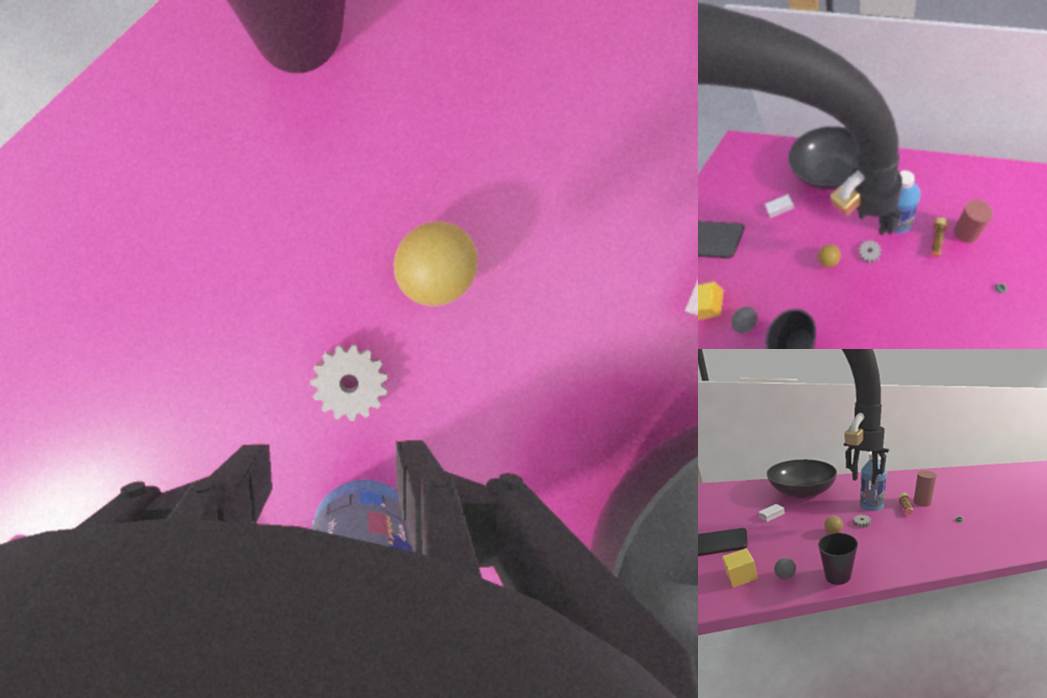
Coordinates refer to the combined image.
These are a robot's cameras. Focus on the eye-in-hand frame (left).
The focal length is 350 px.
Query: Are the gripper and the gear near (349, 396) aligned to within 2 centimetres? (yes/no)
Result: yes
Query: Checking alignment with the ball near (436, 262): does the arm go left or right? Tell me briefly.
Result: The ball near (436, 262) lies to the gripper's right.
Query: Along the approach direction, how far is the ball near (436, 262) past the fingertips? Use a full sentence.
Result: The fingertips would draw level with the ball near (436, 262) after a forward move of 7.2 centimetres.
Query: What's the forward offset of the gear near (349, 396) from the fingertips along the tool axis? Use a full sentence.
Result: Along the tool axis, the gear near (349, 396) sits beyond the tool tip by 10.1 centimetres.
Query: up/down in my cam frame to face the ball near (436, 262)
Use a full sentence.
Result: From the wrist cam's viewpoint, getting the tool on the ball near (436, 262) means going up.
